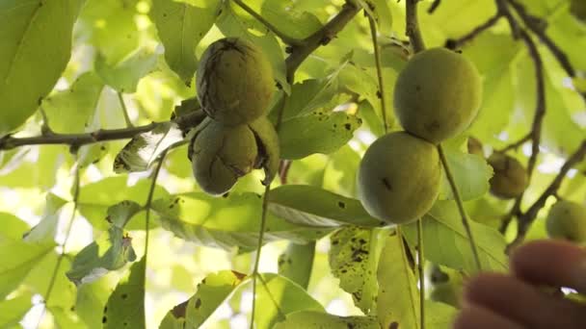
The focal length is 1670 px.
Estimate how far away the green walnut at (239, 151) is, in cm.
87.4
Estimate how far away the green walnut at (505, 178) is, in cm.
116.9
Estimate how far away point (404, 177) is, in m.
0.864
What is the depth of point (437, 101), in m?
0.872
